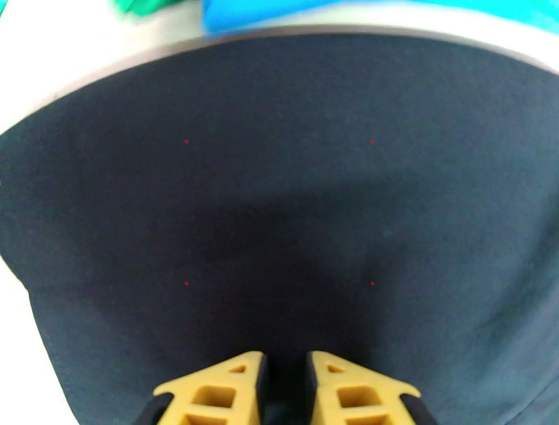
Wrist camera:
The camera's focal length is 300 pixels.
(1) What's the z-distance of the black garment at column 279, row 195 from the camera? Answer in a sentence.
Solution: Seen from the camera, the black garment at column 279, row 195 lies at a depth of 8.8 cm.
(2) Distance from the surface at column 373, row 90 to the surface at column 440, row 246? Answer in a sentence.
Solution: The distance from the surface at column 440, row 246 to the surface at column 373, row 90 is 5.7 cm.
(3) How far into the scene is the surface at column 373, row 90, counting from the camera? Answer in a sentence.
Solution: The surface at column 373, row 90 is at a depth of 8.8 cm.
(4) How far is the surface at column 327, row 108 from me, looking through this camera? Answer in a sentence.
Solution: The z-distance from the camera to the surface at column 327, row 108 is 8.8 cm.
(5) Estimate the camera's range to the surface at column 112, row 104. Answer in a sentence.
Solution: From the viewpoint of this photo, the surface at column 112, row 104 is 8.8 cm away.
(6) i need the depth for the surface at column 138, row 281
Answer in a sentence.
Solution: The picture puts the surface at column 138, row 281 at a depth of 8.9 cm.
